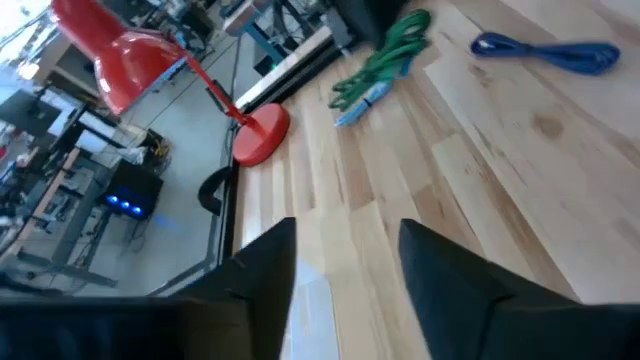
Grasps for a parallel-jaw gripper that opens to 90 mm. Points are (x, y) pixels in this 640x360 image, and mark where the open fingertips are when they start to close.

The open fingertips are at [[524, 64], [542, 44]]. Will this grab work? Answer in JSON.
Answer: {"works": true}

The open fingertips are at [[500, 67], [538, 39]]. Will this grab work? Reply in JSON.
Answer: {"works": true}

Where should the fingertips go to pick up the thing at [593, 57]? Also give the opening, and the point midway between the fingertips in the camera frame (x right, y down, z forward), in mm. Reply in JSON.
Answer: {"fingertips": [[509, 70], [539, 33]], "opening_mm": 58, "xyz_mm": [243, -159, 387]}

